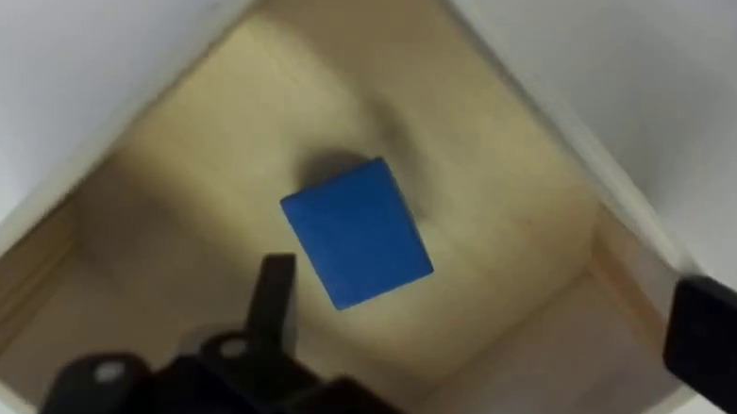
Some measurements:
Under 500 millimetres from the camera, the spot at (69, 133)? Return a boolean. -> True
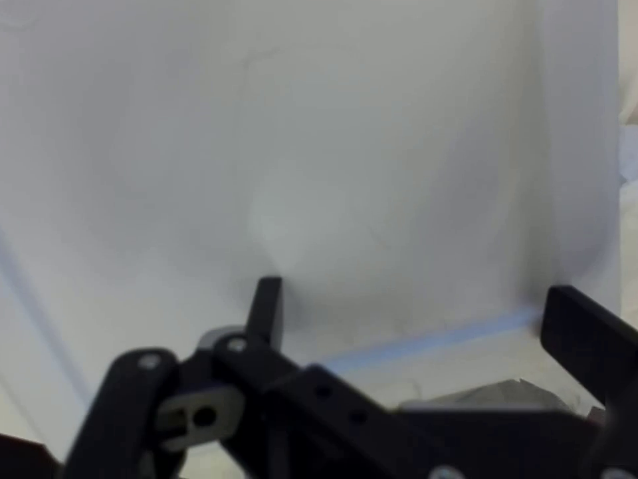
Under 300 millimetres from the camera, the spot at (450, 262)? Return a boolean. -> True
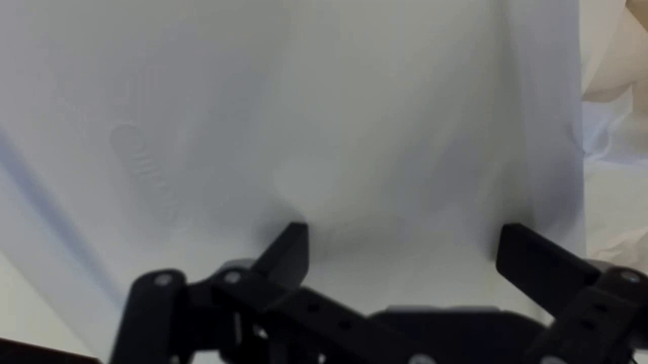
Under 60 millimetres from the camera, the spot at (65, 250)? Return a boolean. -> False
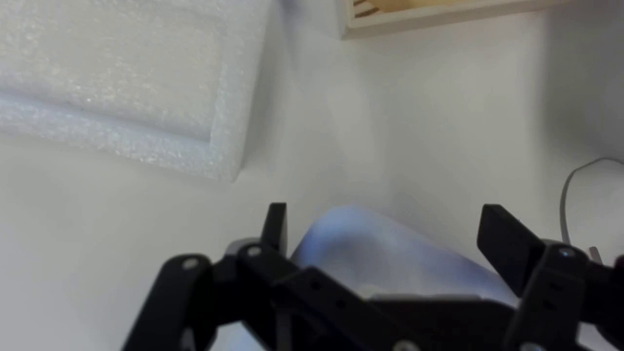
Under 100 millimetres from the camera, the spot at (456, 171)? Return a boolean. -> False
